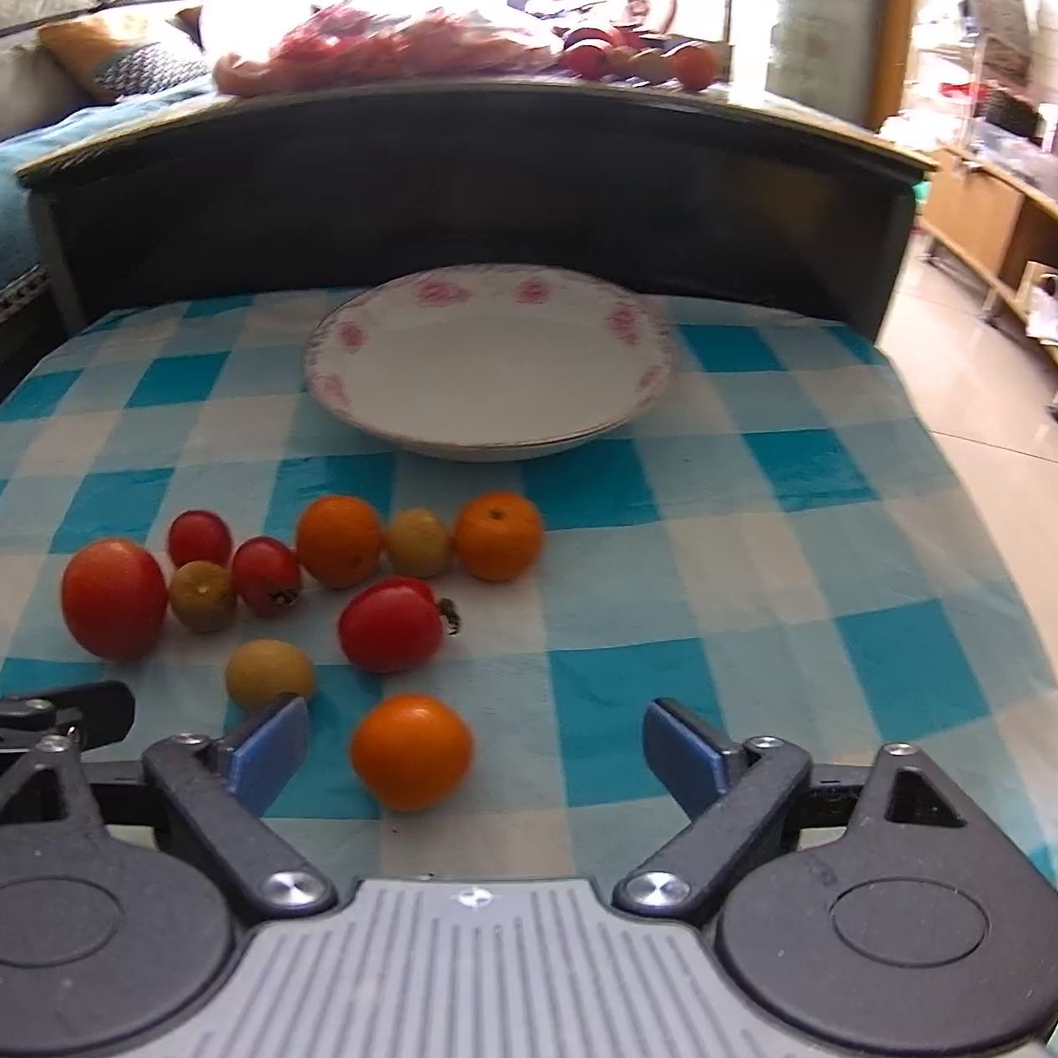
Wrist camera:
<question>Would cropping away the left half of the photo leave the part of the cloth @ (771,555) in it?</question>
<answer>Yes</answer>
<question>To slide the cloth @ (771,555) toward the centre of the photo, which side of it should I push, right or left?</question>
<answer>Right</answer>
